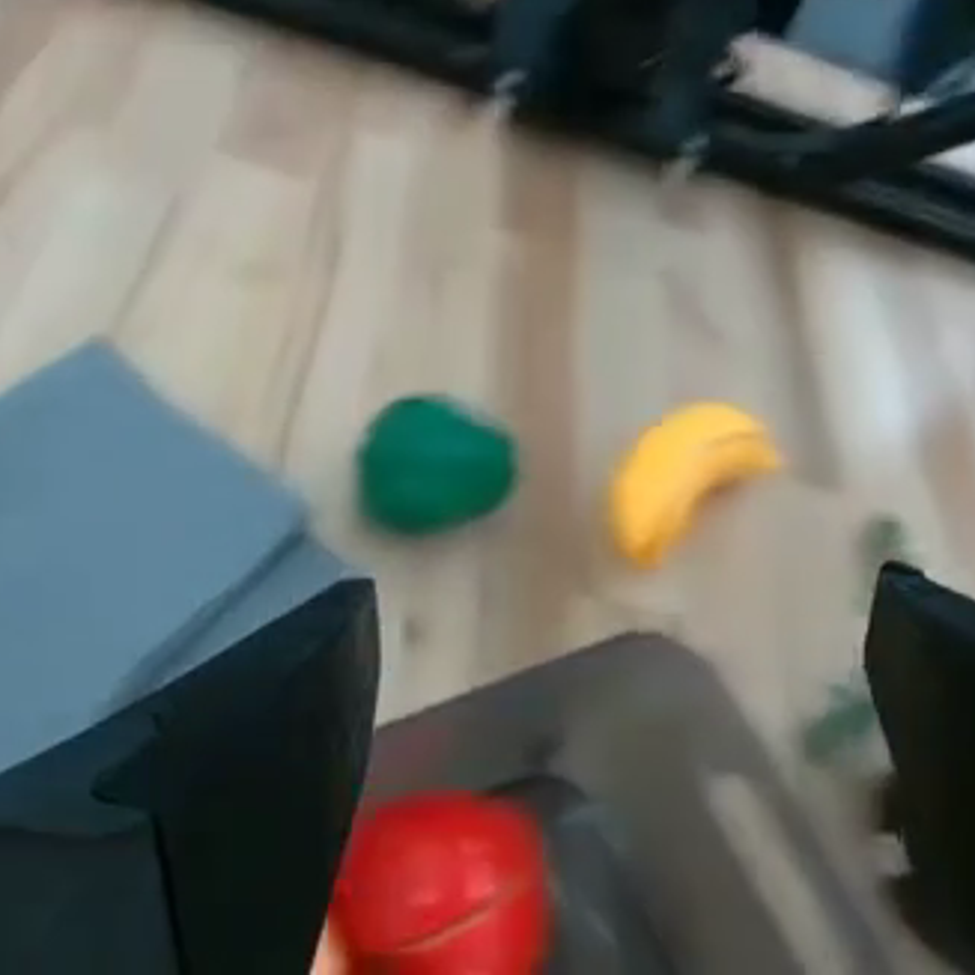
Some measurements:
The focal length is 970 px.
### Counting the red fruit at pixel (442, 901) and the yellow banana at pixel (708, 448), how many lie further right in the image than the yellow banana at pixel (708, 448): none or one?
none

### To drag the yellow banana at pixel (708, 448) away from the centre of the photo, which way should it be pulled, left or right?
right

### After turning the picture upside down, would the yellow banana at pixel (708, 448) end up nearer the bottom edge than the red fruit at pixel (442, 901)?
yes

